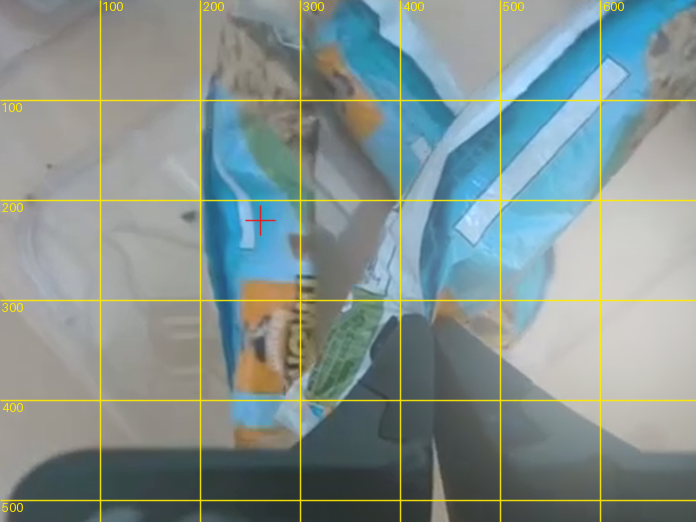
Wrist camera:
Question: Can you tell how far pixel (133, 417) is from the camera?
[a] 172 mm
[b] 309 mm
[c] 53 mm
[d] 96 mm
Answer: a

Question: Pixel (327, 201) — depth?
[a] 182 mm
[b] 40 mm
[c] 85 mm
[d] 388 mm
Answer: a

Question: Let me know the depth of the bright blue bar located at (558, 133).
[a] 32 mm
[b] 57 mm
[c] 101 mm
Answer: c

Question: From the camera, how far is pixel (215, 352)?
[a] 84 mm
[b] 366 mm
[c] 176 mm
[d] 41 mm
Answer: c

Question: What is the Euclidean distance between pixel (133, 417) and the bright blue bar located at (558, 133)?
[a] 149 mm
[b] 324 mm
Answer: a

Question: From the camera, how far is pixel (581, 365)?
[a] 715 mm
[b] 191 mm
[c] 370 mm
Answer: b

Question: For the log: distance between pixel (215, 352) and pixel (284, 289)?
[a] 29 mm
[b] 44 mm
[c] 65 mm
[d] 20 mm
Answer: b

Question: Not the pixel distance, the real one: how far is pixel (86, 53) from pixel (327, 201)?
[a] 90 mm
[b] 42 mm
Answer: a

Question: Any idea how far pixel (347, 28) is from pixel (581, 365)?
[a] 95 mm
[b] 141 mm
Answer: b

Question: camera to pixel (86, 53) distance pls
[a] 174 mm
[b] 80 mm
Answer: a

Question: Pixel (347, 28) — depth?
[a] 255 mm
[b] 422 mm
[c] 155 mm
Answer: c

